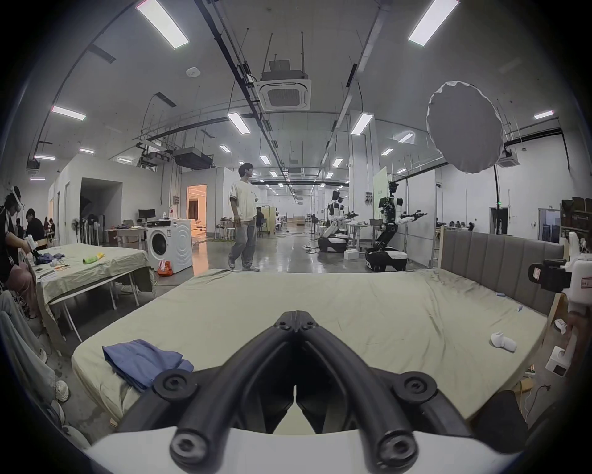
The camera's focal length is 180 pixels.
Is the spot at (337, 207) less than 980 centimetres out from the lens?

Yes.

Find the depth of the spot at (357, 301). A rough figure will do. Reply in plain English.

In camera coordinates, the spot at (357, 301) has a depth of 78 centimetres.

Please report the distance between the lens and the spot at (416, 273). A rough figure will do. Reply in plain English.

The photo places the spot at (416, 273) at a depth of 115 centimetres.

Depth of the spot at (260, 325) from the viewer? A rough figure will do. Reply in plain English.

From where the picture was taken, the spot at (260, 325) is about 59 centimetres away.

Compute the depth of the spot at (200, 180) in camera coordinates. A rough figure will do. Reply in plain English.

The camera sees the spot at (200, 180) at a depth of 679 centimetres.

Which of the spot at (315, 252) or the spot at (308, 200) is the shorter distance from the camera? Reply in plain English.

Depth-wise, of the spot at (315, 252) and the spot at (308, 200), the nearer is the spot at (315, 252).

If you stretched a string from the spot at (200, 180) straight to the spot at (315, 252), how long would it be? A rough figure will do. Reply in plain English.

The vector from the spot at (200, 180) to the spot at (315, 252) has a length of 603 centimetres.

